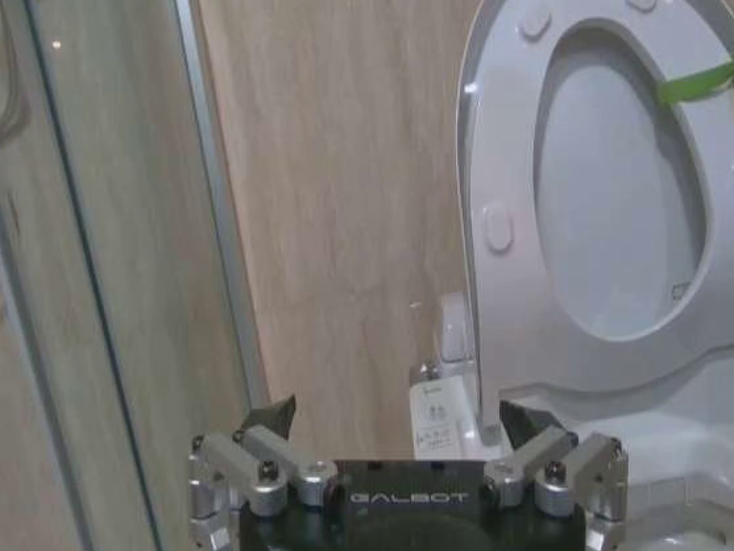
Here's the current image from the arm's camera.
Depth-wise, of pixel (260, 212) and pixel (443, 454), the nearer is pixel (443, 454).
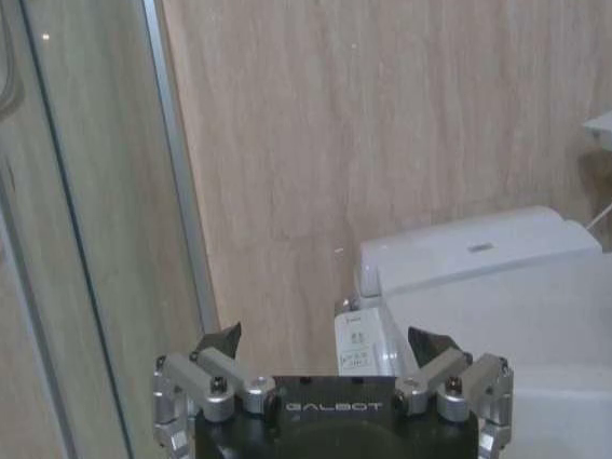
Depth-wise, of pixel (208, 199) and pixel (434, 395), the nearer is pixel (434, 395).
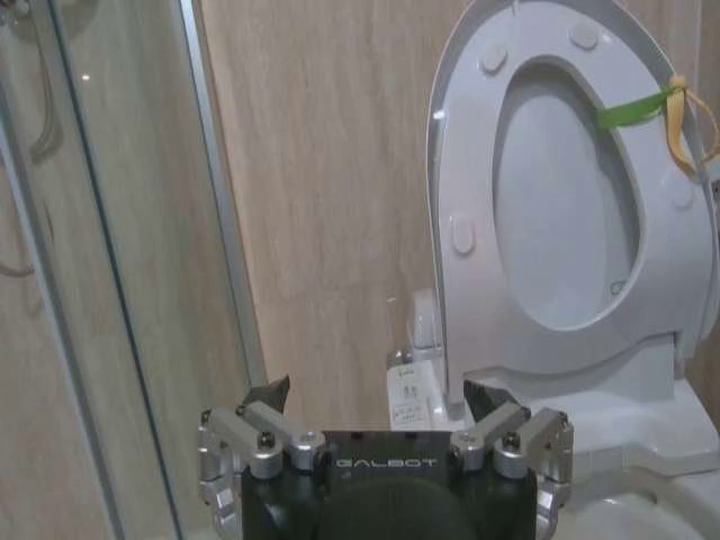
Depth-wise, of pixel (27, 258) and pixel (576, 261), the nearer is pixel (576, 261).
